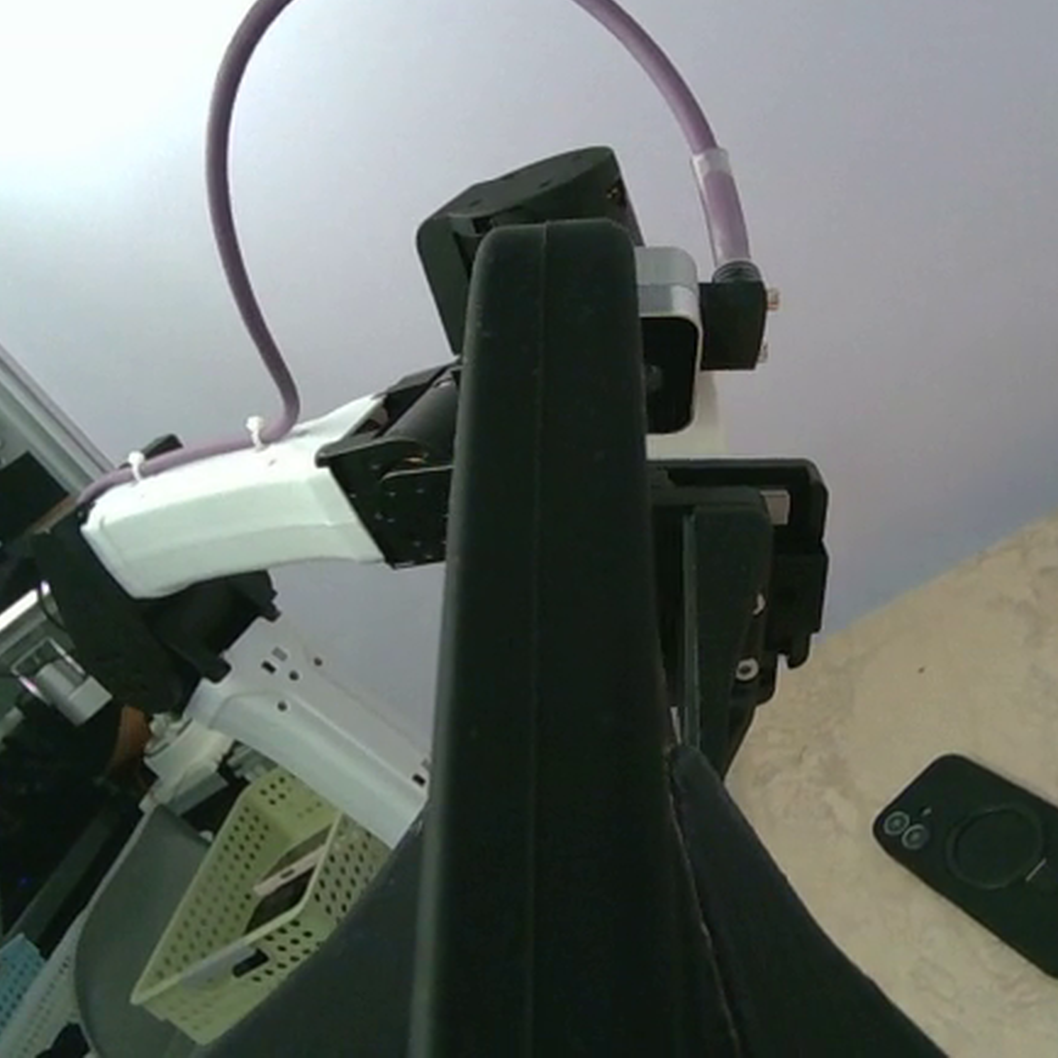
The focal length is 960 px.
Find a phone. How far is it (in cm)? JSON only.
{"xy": [1042, 876], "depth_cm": 48.1}
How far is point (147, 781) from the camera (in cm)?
143.4
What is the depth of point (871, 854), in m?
0.57
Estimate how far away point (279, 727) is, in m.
0.52
